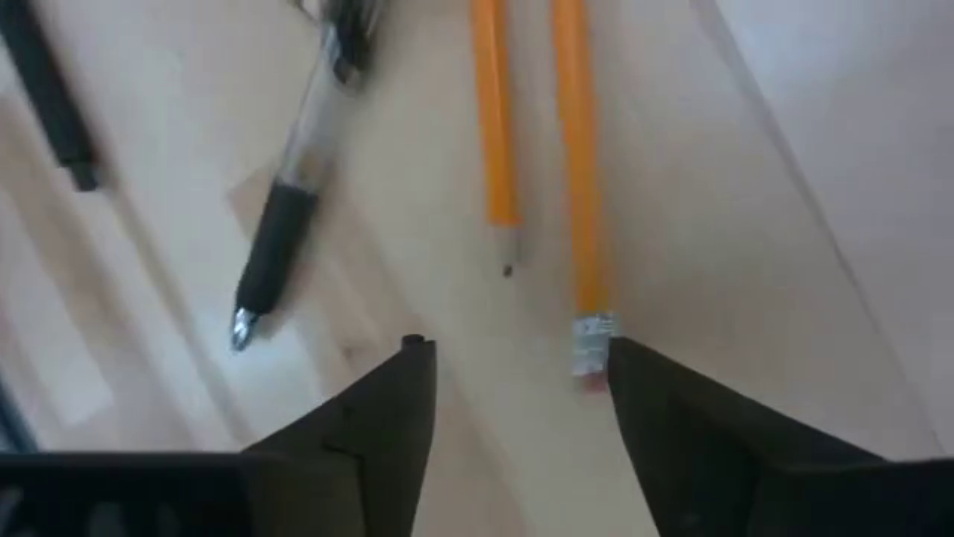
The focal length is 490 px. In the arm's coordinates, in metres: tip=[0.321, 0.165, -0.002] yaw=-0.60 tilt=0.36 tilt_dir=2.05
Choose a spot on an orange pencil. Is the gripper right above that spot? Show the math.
Orange pencil: at (492, 91)
Where the gripper would land: (535, 340)
Error right in the image: about -0.011 m
Error up in the image: about 0.058 m
Image right, in the arm's axes = (cos(yaw), sin(yaw)) = (cos(-0.60), sin(-0.60)) = (0.825, -0.565)
Image up, in the arm's axes = (-sin(yaw), cos(yaw)) = (0.565, 0.825)
Move = error right * image right + error up * image up = -0.011 * (0.825, -0.565) + 0.058 * (0.565, 0.825) = (0.024, 0.054) m
Goal = tip + move = (0.321, 0.165) + (0.024, 0.054) = (0.345, 0.219) m
Distance to move = sqrt(0.024^2 + 0.054^2) = 0.059 m
Lined up (within 0.02 m)? 0.059 >= 0.02, so no
